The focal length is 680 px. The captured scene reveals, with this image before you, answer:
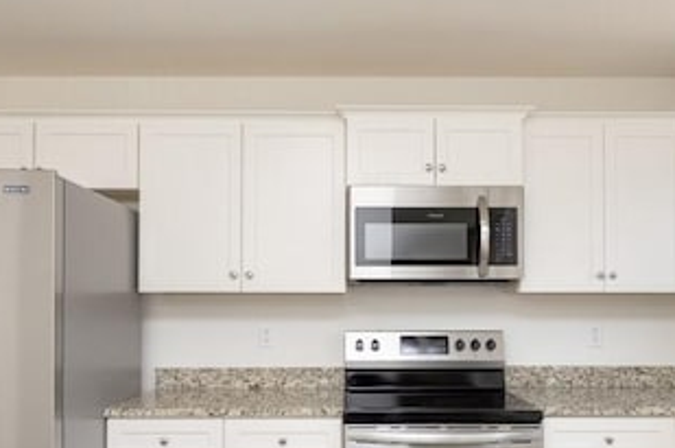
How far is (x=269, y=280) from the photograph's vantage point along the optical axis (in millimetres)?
3072

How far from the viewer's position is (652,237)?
308 cm

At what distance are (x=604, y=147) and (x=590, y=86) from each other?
511 mm

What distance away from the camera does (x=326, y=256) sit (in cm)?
308

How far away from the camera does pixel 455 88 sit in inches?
138

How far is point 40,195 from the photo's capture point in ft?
7.46

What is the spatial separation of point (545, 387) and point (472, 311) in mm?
514

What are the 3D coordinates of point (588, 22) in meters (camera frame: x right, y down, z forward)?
(1.03, -0.81, 2.90)

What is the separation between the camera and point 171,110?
3.44 metres

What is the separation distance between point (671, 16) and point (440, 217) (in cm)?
121

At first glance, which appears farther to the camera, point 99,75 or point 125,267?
point 99,75

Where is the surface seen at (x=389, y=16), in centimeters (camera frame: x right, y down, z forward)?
(21, -81, 284)

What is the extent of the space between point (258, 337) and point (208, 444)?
786mm

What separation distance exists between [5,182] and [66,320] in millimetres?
484

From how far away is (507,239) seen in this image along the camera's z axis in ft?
9.84

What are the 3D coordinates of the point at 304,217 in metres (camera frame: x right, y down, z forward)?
(-0.14, -0.02, 3.11)

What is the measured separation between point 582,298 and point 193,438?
1.99m

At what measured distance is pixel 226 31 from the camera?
9.85 ft

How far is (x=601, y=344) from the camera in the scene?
10.8ft
